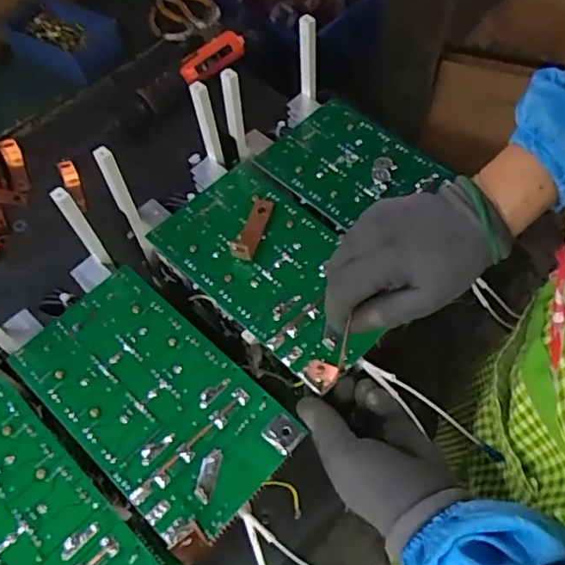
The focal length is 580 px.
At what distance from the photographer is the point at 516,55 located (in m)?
1.549

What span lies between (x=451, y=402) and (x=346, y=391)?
2.115 ft

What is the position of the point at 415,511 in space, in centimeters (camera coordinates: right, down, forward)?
(8.7, 14.9, 37.8)

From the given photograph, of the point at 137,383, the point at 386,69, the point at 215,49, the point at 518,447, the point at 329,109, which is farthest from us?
the point at 386,69

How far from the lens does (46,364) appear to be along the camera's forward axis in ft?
1.597

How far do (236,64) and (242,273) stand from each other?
42.3 centimetres

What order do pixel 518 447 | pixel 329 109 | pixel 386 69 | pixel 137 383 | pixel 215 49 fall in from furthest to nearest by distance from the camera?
pixel 386 69 → pixel 215 49 → pixel 329 109 → pixel 137 383 → pixel 518 447

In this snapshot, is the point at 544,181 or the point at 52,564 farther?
the point at 52,564

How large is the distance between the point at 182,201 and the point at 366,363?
24.9 cm

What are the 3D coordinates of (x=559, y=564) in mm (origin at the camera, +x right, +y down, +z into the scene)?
(158, 160, 327)

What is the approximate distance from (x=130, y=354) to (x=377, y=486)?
0.227 m

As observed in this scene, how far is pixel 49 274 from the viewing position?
2.292 feet

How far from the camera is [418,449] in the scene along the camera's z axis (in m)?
0.426

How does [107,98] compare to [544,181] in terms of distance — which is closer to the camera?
[544,181]

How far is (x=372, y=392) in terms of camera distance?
0.453 meters

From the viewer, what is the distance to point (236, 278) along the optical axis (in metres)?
0.519

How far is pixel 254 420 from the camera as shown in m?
0.454

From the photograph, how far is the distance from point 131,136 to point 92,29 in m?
0.241

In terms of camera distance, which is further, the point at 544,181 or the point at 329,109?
the point at 329,109

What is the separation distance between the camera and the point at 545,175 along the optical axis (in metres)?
0.368

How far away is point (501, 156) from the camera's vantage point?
39.9cm

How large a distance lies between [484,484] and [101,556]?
296 millimetres

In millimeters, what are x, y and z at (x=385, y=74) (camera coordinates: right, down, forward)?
(351, -707, 1917)
